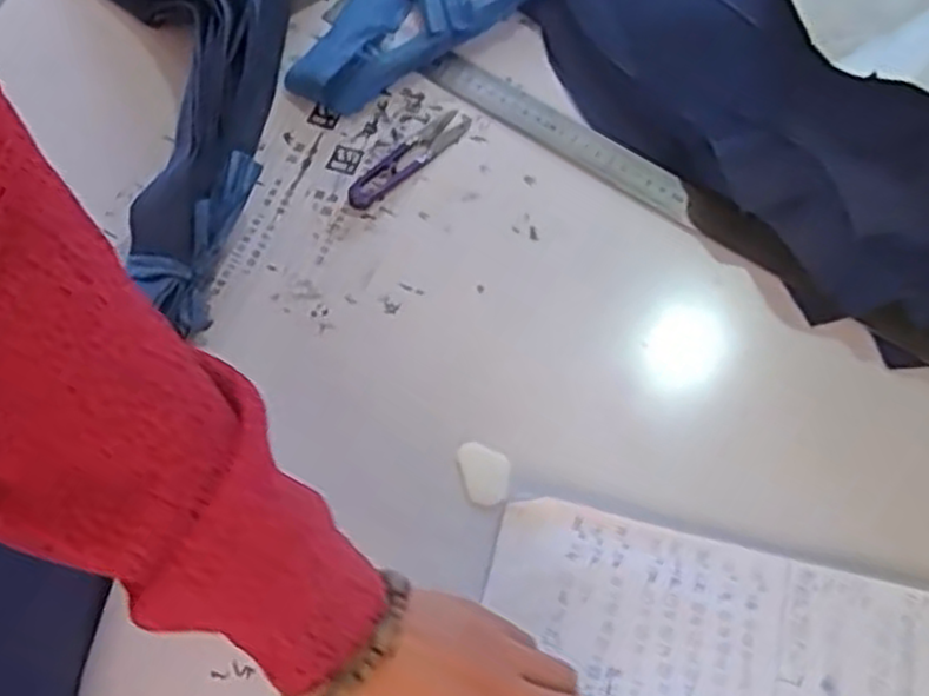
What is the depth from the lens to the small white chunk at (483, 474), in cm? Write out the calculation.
Edges: (483, 444), (483, 507)
True span parallel to the image plane ~ 3.5 cm
Span in the image = 507 - 444 = 63 px
Focal length ~ 860 px
Distance = focal length * true span / span in the image = 860 * 3.5 / 63 = 47.8 cm
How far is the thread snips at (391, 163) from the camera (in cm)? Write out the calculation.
Edges: (348, 204), (466, 116)
True span parallel to the image plane ~ 10.0 cm
Span in the image = sqrt((466 - 348)**2 + (204 - 116)**2) = 147 px
Distance = focal length * true span / span in the image = 860 * 10.0 / 147 = 58.5 cm
